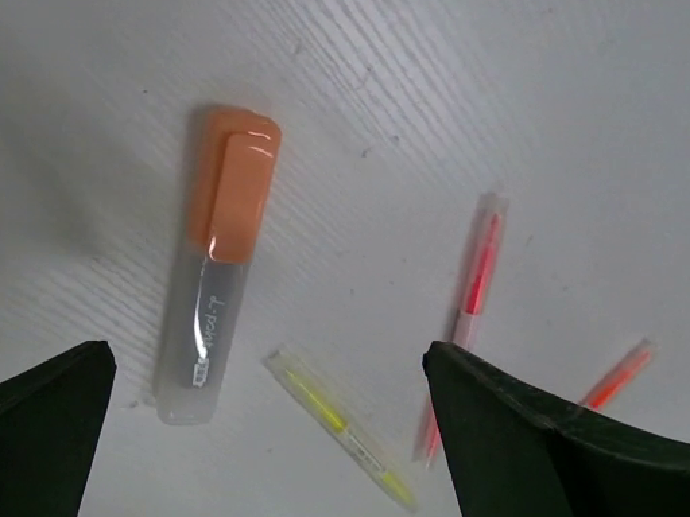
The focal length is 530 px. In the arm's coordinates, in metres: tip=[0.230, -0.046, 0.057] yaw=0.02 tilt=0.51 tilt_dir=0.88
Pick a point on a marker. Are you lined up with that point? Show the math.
Marker: at (241, 139)
Spot straight below the gripper: (234, 292)
Error right in the picture ≈ 0.004 m
Error up in the picture ≈ 0.052 m
Picture right, in the arm's axes = (cos(yaw), sin(yaw)) = (cos(0.02), sin(0.02)) = (1.000, 0.020)
Picture up, in the arm's axes = (-sin(yaw), cos(yaw)) = (-0.020, 1.000)
Move = error right × picture right + error up × picture up = 0.004 × (1.000, 0.020) + 0.052 × (-0.020, 1.000) = (0.003, 0.052) m
Goal = tip + move = (0.230, -0.046) + (0.003, 0.052) = (0.233, 0.006) m
Distance to move = √(0.003² + 0.052²) = 0.052 m
Lined up (within 0.02 m)? 0.052 ≥ 0.02, so no
